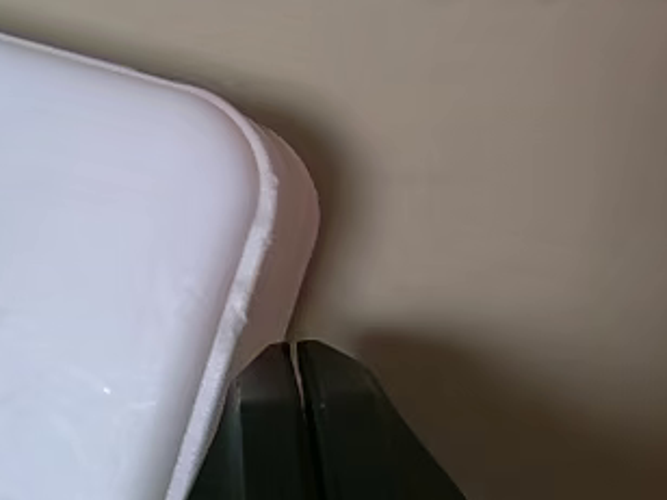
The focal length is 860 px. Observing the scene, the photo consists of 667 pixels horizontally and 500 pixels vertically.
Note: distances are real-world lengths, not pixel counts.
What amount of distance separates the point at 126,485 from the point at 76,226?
0.040 m

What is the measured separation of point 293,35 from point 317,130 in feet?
0.060

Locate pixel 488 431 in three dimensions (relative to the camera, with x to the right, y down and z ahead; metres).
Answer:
(0.027, 0.032, 0.148)

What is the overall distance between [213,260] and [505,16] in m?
0.068

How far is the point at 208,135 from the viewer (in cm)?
12.9

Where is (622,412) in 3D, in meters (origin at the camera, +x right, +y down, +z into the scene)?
(0.048, 0.027, 0.142)

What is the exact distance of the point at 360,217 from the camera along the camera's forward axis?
0.513ft

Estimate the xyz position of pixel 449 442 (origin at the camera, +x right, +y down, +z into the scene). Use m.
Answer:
(0.021, 0.034, 0.150)

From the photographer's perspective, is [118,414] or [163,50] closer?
[118,414]

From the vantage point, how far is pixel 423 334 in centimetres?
15.2

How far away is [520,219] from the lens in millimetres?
147

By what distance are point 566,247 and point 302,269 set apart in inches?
1.77

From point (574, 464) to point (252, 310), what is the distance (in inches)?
2.44

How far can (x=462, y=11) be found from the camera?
5.98 inches

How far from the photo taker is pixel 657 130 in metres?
0.143

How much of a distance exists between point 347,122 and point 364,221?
1.8cm

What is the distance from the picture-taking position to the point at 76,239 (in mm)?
128

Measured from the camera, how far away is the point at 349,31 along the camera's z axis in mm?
158

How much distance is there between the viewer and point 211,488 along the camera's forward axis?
0.316ft
